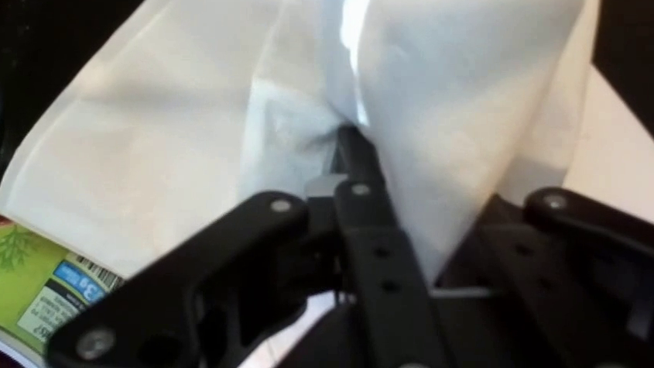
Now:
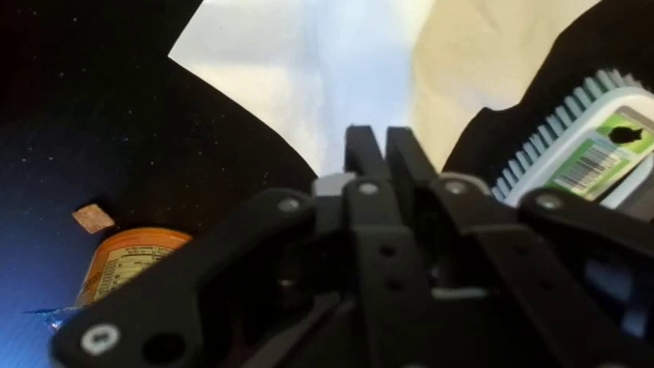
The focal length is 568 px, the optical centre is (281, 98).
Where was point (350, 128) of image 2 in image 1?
moved
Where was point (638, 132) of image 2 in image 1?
out of view
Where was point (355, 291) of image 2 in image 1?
on the gripper
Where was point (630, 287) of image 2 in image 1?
on the gripper
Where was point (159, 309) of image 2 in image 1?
on the gripper
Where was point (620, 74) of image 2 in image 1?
out of view
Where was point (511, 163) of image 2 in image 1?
out of view
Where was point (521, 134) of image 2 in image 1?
out of view
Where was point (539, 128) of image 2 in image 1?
out of view
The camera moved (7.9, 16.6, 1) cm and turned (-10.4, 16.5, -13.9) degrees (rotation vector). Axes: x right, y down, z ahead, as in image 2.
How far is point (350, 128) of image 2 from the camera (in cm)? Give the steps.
Same point in image 1: it moved, so can't triangulate
Estimated depth ~ 16.5 cm
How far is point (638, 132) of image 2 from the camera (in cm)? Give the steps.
Same point in image 1: out of view, so can't triangulate
Estimated depth ~ 26.1 cm
